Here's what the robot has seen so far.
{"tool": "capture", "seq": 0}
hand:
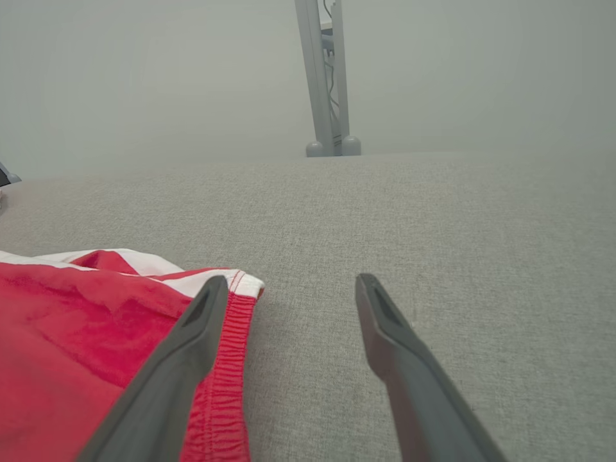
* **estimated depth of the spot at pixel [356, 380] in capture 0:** 0.17 m
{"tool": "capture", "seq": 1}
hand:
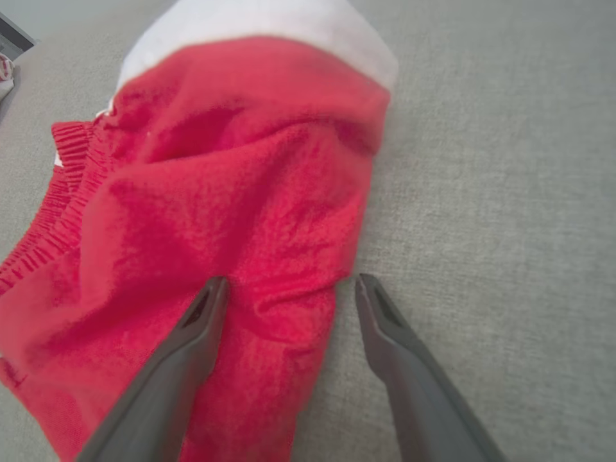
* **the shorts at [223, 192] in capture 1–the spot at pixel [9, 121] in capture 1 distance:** 0.35 m
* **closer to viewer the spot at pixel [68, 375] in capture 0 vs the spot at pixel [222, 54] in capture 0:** the spot at pixel [68, 375] in capture 0
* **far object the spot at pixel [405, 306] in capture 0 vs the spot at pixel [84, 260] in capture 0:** the spot at pixel [84, 260] in capture 0
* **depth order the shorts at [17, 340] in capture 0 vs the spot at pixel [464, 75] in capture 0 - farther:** the spot at pixel [464, 75] in capture 0
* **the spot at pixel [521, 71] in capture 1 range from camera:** 0.12 m
